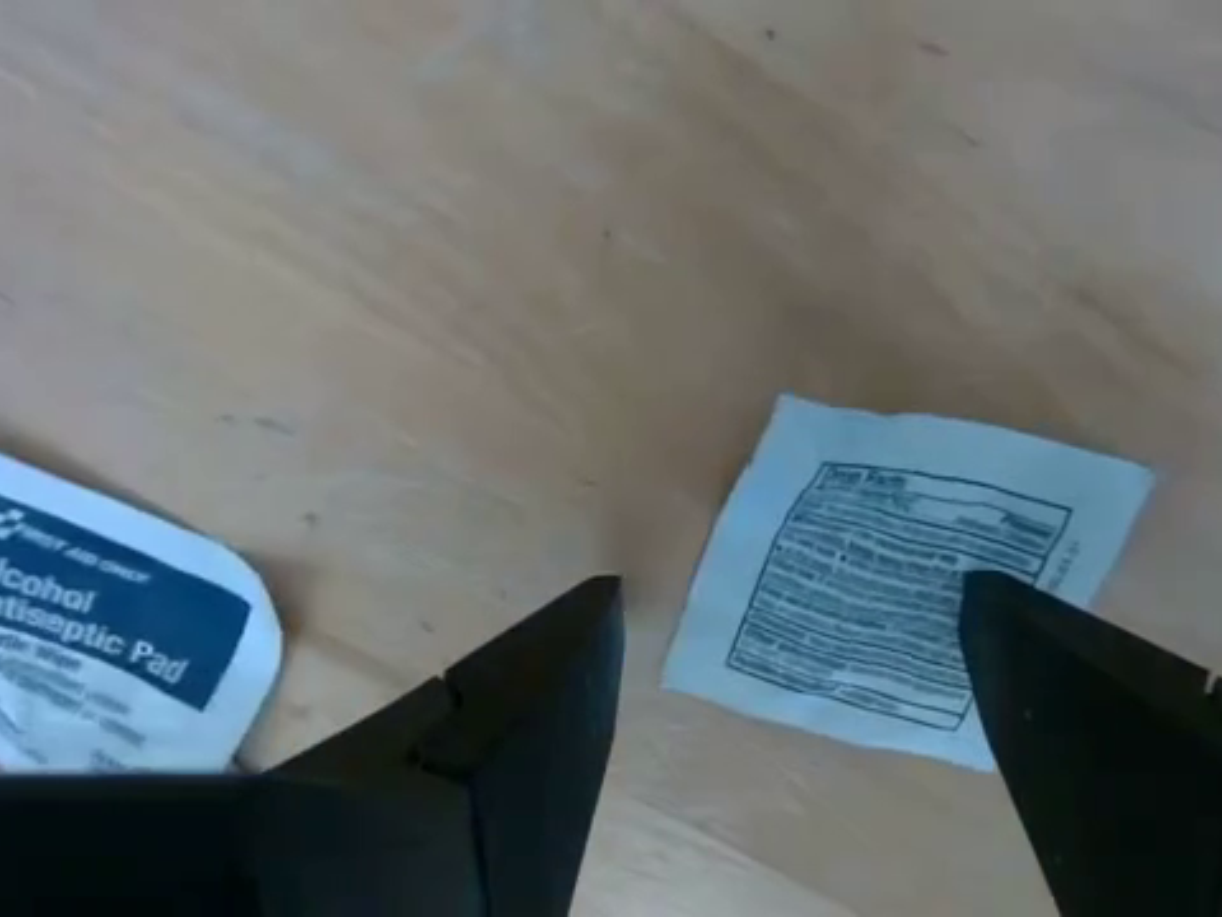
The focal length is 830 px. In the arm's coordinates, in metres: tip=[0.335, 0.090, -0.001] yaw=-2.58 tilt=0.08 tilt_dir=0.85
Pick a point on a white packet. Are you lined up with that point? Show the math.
White packet: pixel (87, 640)
Spot straight below the gripper: (791, 585)
Gap right in the image: about -0.100 m
Gap up in the image: about -0.011 m
Image right, in the arm's axes = (cos(yaw), sin(yaw)) = (cos(-2.58), sin(-2.58)) = (-0.846, -0.533)
Image up, in the arm's axes = (-sin(yaw), cos(yaw)) = (0.533, -0.846)
Move = gap right * image right + gap up * image up = -0.100 * (-0.846, -0.533) + (-0.011) * (0.533, -0.846) = (0.079, 0.063) m
Goal = tip + move = (0.335, 0.090) + (0.079, 0.063) = (0.414, 0.153) m
Length of the move = sqrt(0.079^2 + 0.063^2) = 0.101 m
Lined up (within 0.02 m)? 0.101 >= 0.02, so no
